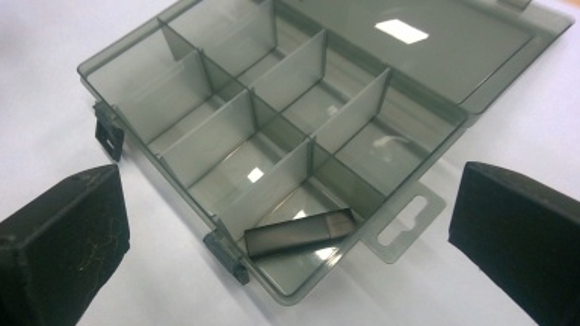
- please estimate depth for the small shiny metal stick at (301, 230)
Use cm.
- 17.8 cm.
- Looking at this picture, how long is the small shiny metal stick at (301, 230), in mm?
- 60 mm.
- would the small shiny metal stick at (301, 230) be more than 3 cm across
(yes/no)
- No.
